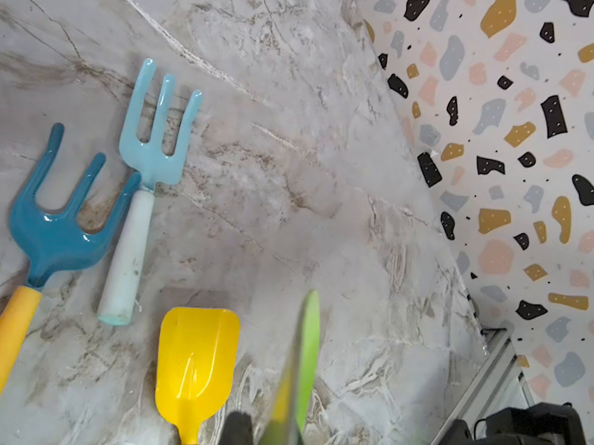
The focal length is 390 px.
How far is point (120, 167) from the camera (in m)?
0.344
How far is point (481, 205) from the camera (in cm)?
65.3
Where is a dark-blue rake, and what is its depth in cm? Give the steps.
Location: (60, 221)
Edge pixels: (30, 286), (99, 153)
Size in the image = sqrt((99 - 30)^2 + (286 - 153)^2) = 150 px
Physical size: about 10.9 cm
Depth = focal length * physical size / size in the image = 390 * 10.9 / 150 = 28.3 cm
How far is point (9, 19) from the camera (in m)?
0.316
